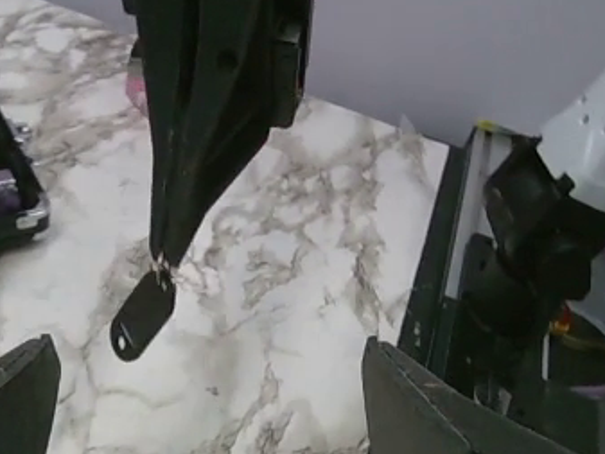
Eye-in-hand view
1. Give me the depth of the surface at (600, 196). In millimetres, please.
around 460 mm
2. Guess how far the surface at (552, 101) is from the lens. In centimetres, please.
around 77.6 cm
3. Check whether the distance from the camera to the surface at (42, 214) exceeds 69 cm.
no
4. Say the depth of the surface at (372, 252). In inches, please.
around 23.9 in
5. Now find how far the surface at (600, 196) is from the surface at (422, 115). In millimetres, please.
around 380 mm
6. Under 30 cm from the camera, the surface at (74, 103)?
no
